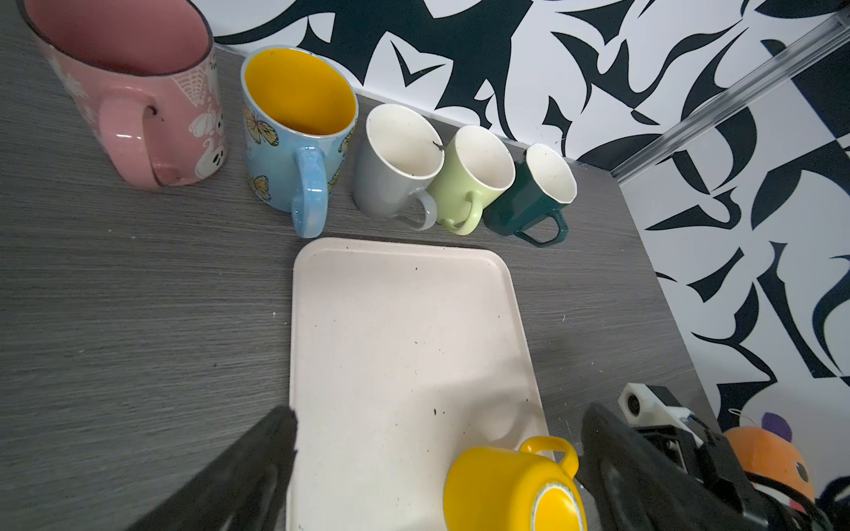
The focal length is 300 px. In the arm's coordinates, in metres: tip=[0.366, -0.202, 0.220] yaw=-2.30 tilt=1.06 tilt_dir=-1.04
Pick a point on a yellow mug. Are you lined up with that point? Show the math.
Yellow mug: pixel (509, 491)
Spot straight below the gripper: (320, 431)
Offset right in the picture ≈ 0.137 m
Offset up in the picture ≈ -0.040 m
Picture right, in the arm's axes = (cos(yaw), sin(yaw)) = (cos(-2.30), sin(-2.30)) = (-0.666, -0.746)
Picture up, in the arm's axes = (-sin(yaw), cos(yaw)) = (0.746, -0.666)
Move = offset right * picture right + offset up * picture up = 0.137 * (-0.666, -0.746) + (-0.040) * (0.746, -0.666) = (-0.121, -0.076) m
New position = tip + move = (0.366, -0.202) + (-0.121, -0.076) = (0.245, -0.278) m
Distance to move = sqrt((-0.121)^2 + (-0.076)^2) = 0.143 m
Lined up (within 0.02 m)? 0.143 >= 0.02, so no
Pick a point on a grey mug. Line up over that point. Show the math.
Grey mug: pixel (411, 157)
Spot straight below the gripper: (320, 431)
Offset right in the picture ≈ 0.037 m
Offset up in the picture ≈ 0.233 m
Picture right, in the arm's axes = (cos(yaw), sin(yaw)) = (cos(-2.30), sin(-2.30)) = (-0.666, -0.746)
Picture up, in the arm's axes = (-sin(yaw), cos(yaw)) = (0.746, -0.666)
Move = offset right * picture right + offset up * picture up = 0.037 * (-0.666, -0.746) + 0.233 * (0.746, -0.666) = (0.149, -0.183) m
New position = tip + move = (0.366, -0.202) + (0.149, -0.183) = (0.515, -0.385) m
Distance to move = sqrt(0.149^2 + (-0.183)^2) = 0.236 m
Lined up to begin with (within 0.02 m)? 0.236 >= 0.02, so no
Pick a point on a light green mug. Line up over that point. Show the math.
Light green mug: pixel (476, 151)
Spot straight below the gripper: (320, 431)
Offset right in the picture ≈ 0.119 m
Offset up in the picture ≈ 0.277 m
Picture right, in the arm's axes = (cos(yaw), sin(yaw)) = (cos(-2.30), sin(-2.30)) = (-0.666, -0.746)
Picture up, in the arm's axes = (-sin(yaw), cos(yaw)) = (0.746, -0.666)
Move = offset right * picture right + offset up * picture up = 0.119 * (-0.666, -0.746) + 0.277 * (0.746, -0.666) = (0.127, -0.273) m
New position = tip + move = (0.366, -0.202) + (0.127, -0.273) = (0.493, -0.475) m
Distance to move = sqrt(0.127^2 + (-0.273)^2) = 0.301 m
Lined up to begin with (within 0.02 m)? 0.301 >= 0.02, so no
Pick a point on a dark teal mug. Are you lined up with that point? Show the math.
Dark teal mug: pixel (544, 189)
Spot straight below the gripper: (320, 431)
Offset right in the picture ≈ 0.212 m
Offset up in the picture ≈ 0.249 m
Picture right, in the arm's axes = (cos(yaw), sin(yaw)) = (cos(-2.30), sin(-2.30)) = (-0.666, -0.746)
Picture up, in the arm's axes = (-sin(yaw), cos(yaw)) = (0.746, -0.666)
Move = offset right * picture right + offset up * picture up = 0.212 * (-0.666, -0.746) + 0.249 * (0.746, -0.666) = (0.045, -0.324) m
New position = tip + move = (0.366, -0.202) + (0.045, -0.324) = (0.411, -0.526) m
Distance to move = sqrt(0.045^2 + (-0.324)^2) = 0.327 m
Lined up (within 0.02 m)? 0.327 >= 0.02, so no
